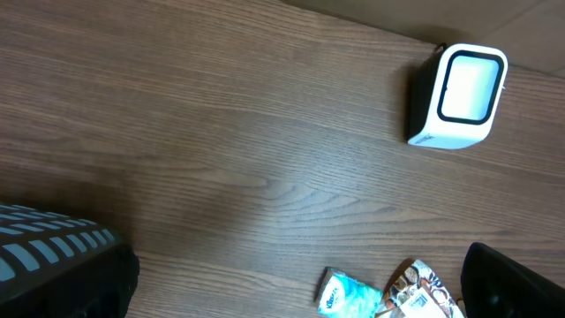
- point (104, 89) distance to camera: 37.8 cm
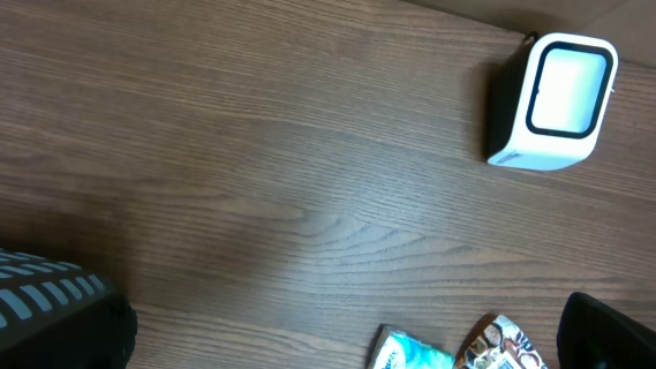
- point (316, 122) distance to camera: 40.0 cm
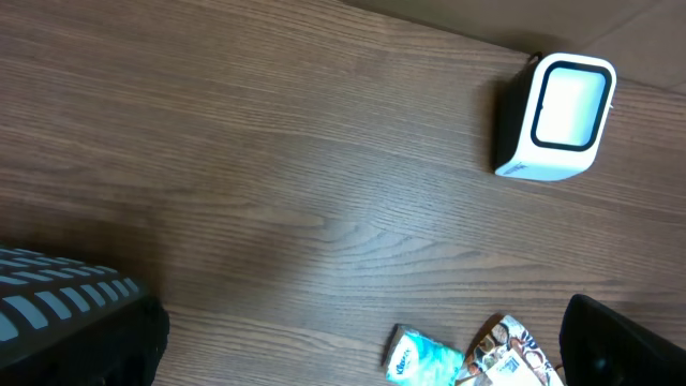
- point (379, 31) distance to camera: 41.7 cm
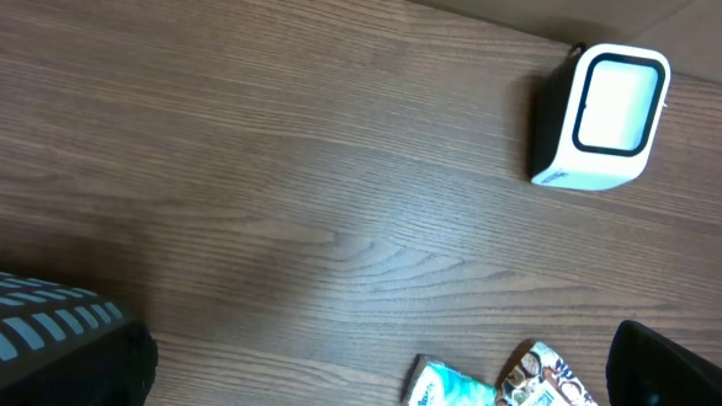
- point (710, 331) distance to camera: 42.4 cm
